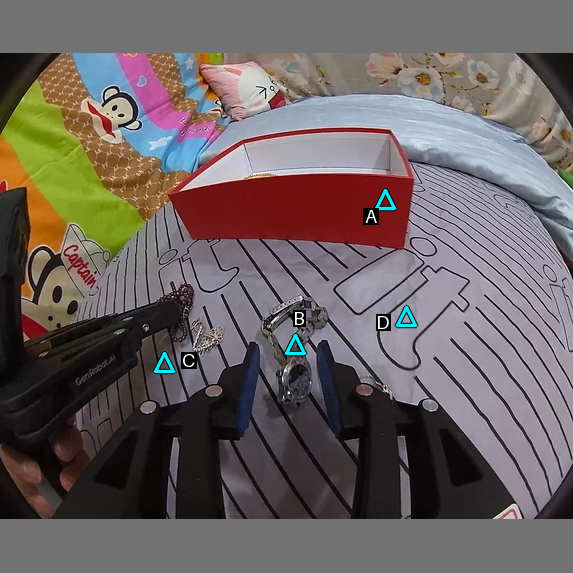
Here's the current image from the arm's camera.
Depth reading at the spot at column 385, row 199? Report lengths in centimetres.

13.6 cm, roughly.

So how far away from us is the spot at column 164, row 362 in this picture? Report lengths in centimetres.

Roughly 14.9 cm.

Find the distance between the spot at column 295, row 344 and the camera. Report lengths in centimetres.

Close to 13.4 cm.

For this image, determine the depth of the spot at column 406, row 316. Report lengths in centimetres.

It's roughly 13.2 cm from the lens.

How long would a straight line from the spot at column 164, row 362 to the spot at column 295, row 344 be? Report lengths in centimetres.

Approximately 10.5 cm.

